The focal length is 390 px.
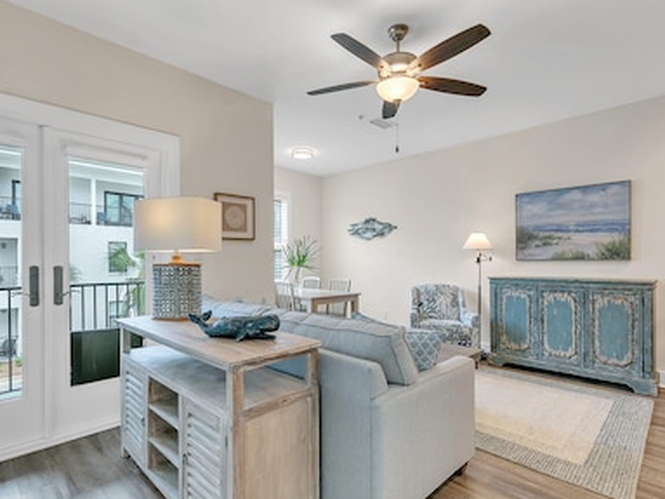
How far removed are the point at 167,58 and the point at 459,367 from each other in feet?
9.56

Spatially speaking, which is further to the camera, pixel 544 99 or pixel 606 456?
pixel 544 99

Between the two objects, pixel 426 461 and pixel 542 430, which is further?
pixel 542 430

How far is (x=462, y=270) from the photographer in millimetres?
5038

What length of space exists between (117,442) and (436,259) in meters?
4.12

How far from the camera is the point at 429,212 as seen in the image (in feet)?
17.6

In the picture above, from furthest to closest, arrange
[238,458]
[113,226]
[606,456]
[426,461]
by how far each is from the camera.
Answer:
[113,226], [606,456], [426,461], [238,458]

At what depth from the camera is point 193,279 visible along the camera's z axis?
7.22ft

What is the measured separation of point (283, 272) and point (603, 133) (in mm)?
4322

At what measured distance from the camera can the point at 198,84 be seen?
128 inches

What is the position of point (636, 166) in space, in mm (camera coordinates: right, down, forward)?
(2831, -759, 3847)

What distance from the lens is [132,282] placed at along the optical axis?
2860 millimetres

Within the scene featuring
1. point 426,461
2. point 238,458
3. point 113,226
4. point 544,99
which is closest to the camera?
point 238,458

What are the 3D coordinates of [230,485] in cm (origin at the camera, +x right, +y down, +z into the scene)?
(-36, 84, 133)

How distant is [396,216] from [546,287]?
231 centimetres

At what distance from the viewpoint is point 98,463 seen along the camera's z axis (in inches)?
85.0

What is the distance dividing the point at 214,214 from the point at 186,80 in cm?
166

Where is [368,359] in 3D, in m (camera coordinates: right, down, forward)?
(0.15, 0.48, 1.68)

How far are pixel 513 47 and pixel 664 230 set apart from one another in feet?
7.57

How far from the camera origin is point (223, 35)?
2694 mm

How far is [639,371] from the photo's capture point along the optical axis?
3422 millimetres

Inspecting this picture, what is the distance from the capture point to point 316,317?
1.94 m

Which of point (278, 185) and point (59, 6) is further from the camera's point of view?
point (278, 185)
